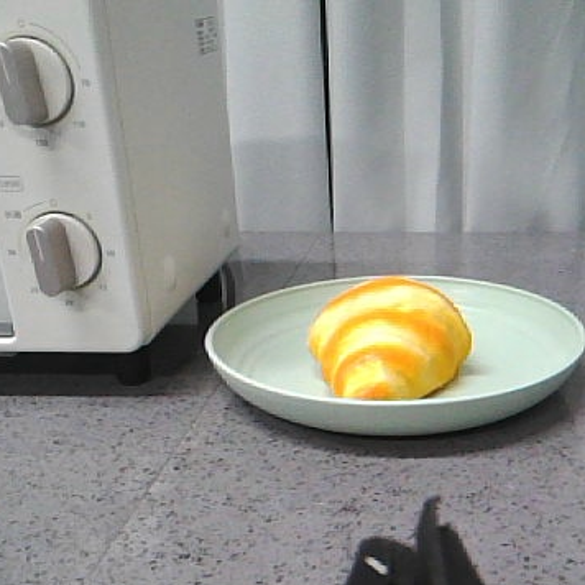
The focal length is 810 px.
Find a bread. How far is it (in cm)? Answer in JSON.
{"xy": [388, 337], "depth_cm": 38.0}
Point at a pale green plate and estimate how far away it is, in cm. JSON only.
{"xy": [533, 337], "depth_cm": 45.9}
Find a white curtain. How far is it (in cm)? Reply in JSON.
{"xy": [567, 117], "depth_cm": 71.5}
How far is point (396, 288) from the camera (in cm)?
40.5
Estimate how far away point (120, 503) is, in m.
0.322
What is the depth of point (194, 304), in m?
0.544
